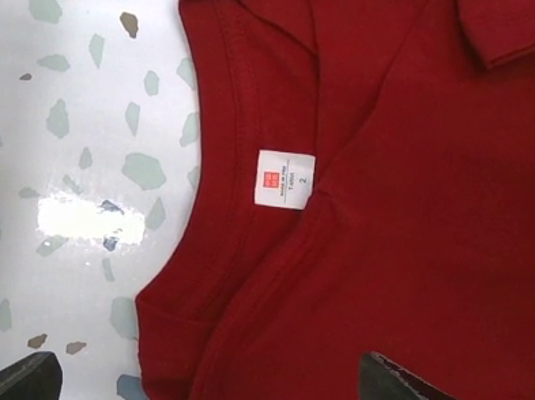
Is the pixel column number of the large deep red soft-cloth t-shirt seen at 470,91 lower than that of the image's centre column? No
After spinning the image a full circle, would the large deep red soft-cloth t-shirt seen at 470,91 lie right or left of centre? Right
